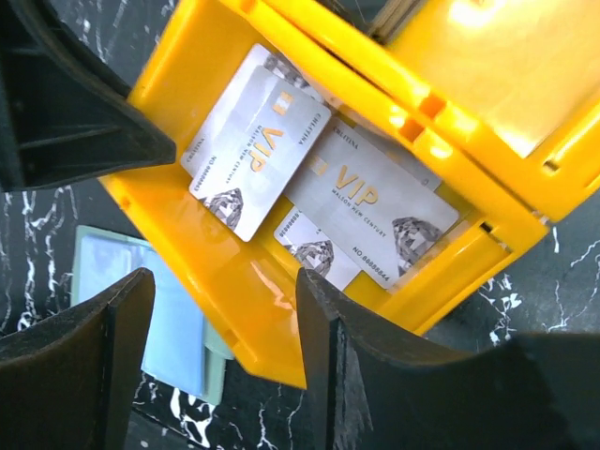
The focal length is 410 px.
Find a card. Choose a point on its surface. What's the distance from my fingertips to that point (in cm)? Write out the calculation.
Where the fingertips would meet: at (221, 277), depth ≈ 14.9 cm
Card: at (263, 141), depth ≈ 22.3 cm
Forward = object depth − fingertip depth = 22.3 − 14.9 = 7.4 cm
Right of the fingertips ≈ 1.9 cm
Down from the fingertips ≈ -6.6 cm
Straight-line distance = √(forward² + right² + down²) = √(7.4² + 1.9² + (-6.6)²) = 10.1 cm
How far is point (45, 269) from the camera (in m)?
0.384
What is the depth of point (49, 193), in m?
0.373
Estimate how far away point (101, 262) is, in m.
0.324
